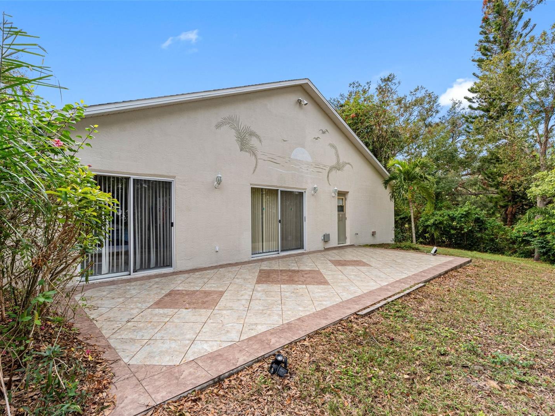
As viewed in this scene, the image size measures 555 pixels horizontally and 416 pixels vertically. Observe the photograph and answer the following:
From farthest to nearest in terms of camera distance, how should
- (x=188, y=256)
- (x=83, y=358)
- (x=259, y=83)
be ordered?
(x=259, y=83)
(x=188, y=256)
(x=83, y=358)

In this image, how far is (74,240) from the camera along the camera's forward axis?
232 centimetres

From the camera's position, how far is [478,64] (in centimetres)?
1619

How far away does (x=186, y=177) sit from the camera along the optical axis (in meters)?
5.64

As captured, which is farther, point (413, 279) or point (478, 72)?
point (478, 72)

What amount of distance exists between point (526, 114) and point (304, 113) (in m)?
13.2

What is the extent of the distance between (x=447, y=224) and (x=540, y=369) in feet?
38.1

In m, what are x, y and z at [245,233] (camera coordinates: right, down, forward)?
(-0.94, 0.71, 6.68)

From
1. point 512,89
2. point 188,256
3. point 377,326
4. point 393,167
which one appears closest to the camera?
point 377,326

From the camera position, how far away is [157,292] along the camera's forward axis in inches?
164

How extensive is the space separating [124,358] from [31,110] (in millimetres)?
2437

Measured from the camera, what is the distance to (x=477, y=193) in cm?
1621

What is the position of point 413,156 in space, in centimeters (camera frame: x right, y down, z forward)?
(976, -374, 1756)

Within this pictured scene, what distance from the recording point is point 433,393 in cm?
215

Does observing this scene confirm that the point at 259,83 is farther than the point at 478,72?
No

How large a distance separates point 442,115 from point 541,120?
6623 mm

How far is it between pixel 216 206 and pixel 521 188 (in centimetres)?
1597

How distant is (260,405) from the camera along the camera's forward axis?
6.24 ft

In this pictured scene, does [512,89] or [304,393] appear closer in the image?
[304,393]

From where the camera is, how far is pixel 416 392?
7.00ft

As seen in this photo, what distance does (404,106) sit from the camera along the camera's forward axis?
17.5m

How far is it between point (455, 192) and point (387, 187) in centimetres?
825

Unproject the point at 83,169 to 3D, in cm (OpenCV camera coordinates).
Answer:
(-224, -44, 262)
